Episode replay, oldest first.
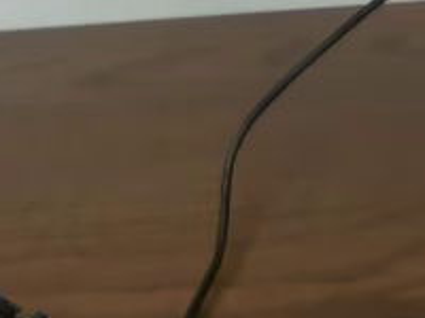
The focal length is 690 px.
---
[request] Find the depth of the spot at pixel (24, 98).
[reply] Around 535 mm
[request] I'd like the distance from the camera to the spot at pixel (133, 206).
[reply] Around 409 mm
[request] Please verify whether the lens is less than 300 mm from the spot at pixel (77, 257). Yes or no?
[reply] No
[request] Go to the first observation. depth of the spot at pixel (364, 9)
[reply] Around 580 mm
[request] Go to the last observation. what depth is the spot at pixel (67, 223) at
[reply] Around 406 mm
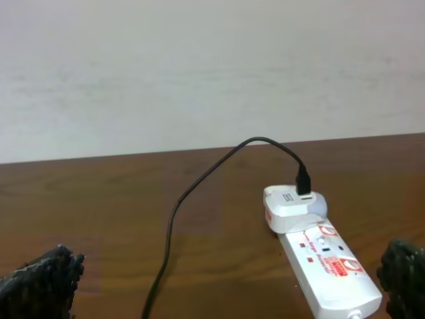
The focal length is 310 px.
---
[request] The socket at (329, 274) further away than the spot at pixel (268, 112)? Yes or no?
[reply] No
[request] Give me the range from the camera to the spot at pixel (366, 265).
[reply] Around 334 mm
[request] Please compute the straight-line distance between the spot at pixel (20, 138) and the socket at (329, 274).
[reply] Around 591 mm
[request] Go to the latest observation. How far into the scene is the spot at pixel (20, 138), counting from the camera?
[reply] Around 599 mm
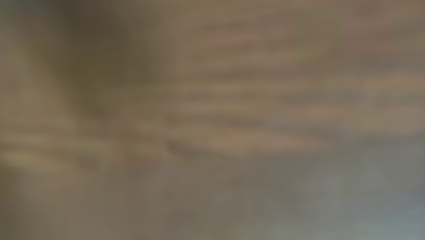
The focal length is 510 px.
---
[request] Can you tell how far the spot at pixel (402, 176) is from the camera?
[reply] Around 252 mm
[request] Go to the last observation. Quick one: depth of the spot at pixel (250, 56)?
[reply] Around 297 mm
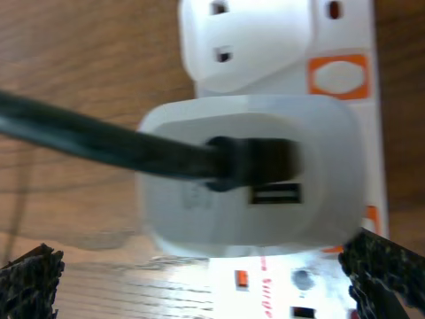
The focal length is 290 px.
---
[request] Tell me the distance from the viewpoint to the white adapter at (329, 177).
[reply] Around 74 mm
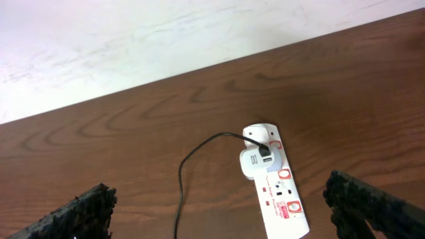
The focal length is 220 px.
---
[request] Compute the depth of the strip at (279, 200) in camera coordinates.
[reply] Around 352 mm
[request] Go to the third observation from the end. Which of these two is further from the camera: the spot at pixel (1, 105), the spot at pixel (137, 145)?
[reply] The spot at pixel (1, 105)
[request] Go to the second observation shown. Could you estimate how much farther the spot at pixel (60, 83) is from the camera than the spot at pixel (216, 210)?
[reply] Around 116 mm
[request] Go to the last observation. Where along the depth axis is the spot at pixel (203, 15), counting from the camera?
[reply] Around 446 mm
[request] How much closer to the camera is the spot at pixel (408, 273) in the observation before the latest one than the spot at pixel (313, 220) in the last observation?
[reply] 276 mm
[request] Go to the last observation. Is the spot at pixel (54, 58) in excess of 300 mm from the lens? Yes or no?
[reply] Yes
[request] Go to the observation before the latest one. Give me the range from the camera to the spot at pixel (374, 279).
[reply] Around 80 mm
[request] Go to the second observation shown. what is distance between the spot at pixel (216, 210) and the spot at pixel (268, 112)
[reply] Around 264 mm
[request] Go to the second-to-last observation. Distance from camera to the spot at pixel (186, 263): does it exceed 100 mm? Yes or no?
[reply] Yes
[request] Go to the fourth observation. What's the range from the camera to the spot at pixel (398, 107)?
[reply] Around 121 mm
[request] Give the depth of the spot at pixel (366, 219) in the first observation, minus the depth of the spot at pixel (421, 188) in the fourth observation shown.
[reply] 248 mm
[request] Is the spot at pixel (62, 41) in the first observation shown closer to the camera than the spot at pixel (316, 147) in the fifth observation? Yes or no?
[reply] No
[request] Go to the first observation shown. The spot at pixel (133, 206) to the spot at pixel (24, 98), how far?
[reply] Around 171 mm
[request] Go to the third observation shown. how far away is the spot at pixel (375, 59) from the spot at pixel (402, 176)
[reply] Around 60 mm
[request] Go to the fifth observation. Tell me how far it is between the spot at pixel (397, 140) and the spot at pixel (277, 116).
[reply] Around 205 mm
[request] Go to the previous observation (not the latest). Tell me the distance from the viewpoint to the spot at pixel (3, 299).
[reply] Around 63 mm
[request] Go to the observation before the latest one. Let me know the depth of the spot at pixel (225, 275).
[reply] Around 118 mm
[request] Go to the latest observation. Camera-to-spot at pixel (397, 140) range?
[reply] Around 370 mm
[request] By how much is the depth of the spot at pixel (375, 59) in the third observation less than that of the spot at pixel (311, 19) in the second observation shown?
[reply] 288 mm
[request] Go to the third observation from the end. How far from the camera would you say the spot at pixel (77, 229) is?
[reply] Around 358 mm
